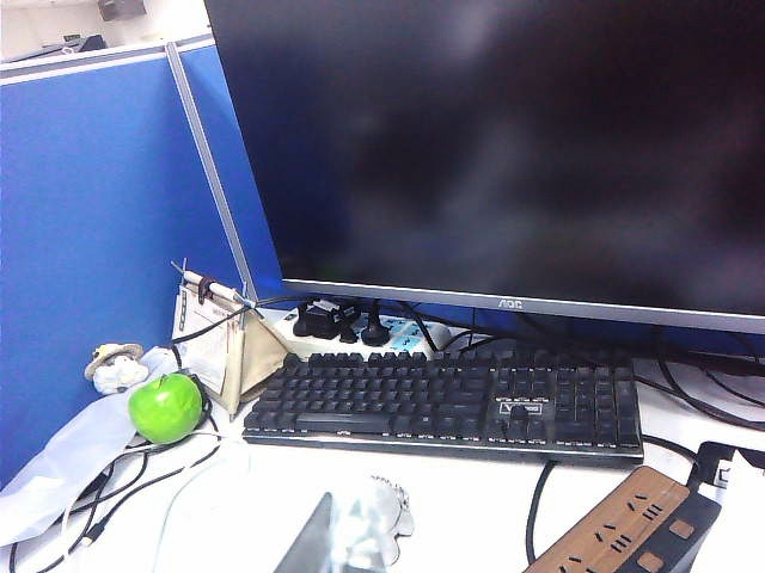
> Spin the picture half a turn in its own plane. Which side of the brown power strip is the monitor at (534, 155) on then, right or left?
right
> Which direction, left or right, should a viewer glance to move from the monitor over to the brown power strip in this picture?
right
